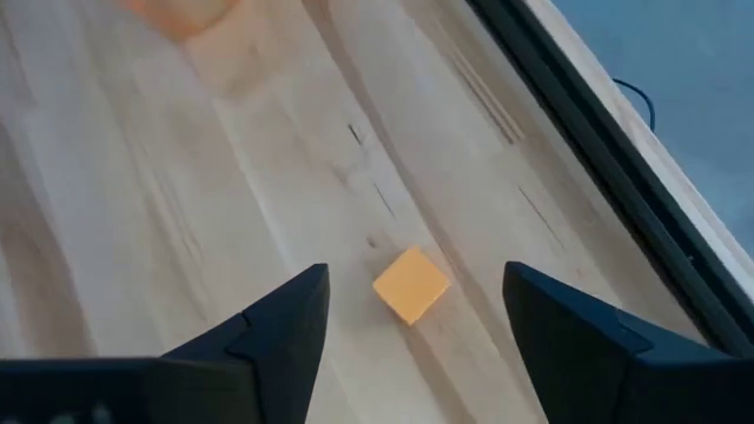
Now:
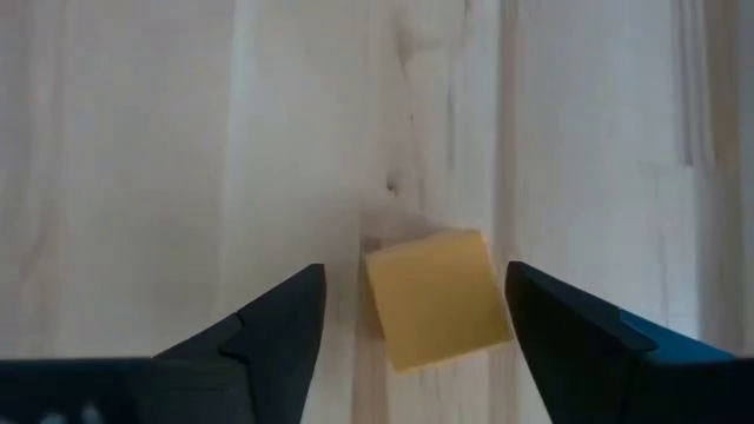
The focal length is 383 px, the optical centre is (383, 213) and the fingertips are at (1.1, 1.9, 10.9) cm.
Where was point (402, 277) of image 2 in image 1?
[395, 285]
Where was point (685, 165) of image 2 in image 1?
[510, 144]
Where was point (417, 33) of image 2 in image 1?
[343, 165]
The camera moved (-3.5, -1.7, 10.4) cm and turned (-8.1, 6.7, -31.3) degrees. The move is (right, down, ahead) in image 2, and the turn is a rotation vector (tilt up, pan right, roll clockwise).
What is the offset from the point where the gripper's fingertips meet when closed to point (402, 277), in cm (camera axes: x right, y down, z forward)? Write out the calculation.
In image 1: (395, 285)
Lens distortion: small
Without the rotation = (395, 285) rotated by (8.1, -6.7, 31.3) degrees = (328, 217)
Disparity in x = 328 - 402 = -74 px
Pixels from centre = 328 - 383 = -55 px
Depth = (focal length * move right - pixels from centre * move ahead) / disparity = (383 * (-3.5) - (-55) * 10.4) / (-74) = (-1340.5 - (-572)) / (-74) = -768.5 / (-74) = 10.4 cm
Right of the camera = (x - centre x) * depth / focal length = (402 - 383) * 10.4 / 383 = 0.5 cm
Down from the camera = (y - centre y) * depth / focal length = (277 - 213) * 10.4 / 383 = 1.7 cm
From the fingertips = (right, down, depth) - fingertips = (0.5, 1.7, 10.4) - (1.1, 1.9, 10.9) = (-0.6, -0.2, -0.5) cm
Would closing now pinch that exact spot? yes
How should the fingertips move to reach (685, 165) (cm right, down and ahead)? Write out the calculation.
In image 1: (510, 144)
Lens distortion: small
Without the rotation = (510, 144) rotated by (8.1, -6.7, 31.3) degrees = (497, 157)
Disparity in x = 497 - 685 = -188 px
Pixels from centre = 497 - 383 = 114 px
Depth = (focal length * move right - pixels from centre * move ahead) / disparity = (383 * (-3.5) - 114 * 10.4) / (-188) = (-1340.5 - 1185.6) / (-188) = -2526.1 / (-188) = 13.4 cm
Right of the camera: about 10.7 cm
Down from the camera: about -1.7 cm
From the fingertips = (right, down, depth) - fingertips = (10.7, -1.7, 13.4) - (1.1, 1.9, 10.9) = (9.6, -3.6, 2.5) cm
Would closing now pinch that exact spot? no
